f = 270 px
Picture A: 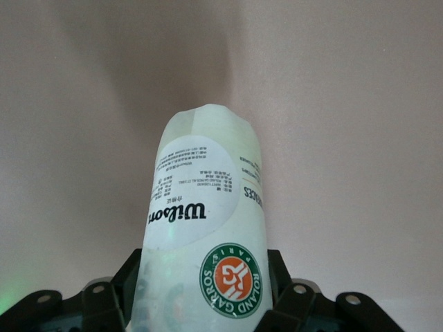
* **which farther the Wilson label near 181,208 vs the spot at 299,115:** the spot at 299,115
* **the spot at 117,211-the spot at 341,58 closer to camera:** the spot at 341,58
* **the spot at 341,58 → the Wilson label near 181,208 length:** 20.3 cm
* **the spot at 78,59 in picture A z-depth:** 24.1 cm
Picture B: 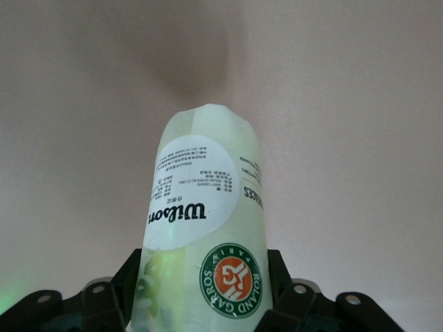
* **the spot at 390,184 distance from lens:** 32.1 cm
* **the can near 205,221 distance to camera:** 13.6 cm
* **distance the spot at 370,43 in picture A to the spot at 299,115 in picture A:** 8.6 cm
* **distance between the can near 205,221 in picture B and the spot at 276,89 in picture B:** 17.0 cm
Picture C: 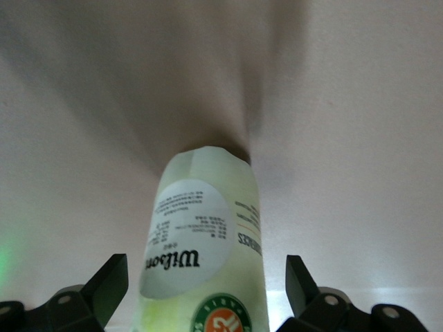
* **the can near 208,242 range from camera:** 13.4 cm
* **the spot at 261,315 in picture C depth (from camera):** 12.7 cm
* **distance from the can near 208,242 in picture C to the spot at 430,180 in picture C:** 19.8 cm
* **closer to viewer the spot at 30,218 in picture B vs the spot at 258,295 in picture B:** the spot at 258,295 in picture B
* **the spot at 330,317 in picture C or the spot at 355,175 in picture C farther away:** the spot at 355,175 in picture C
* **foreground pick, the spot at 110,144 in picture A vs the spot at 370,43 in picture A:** the spot at 370,43 in picture A
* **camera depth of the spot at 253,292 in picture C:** 12.9 cm
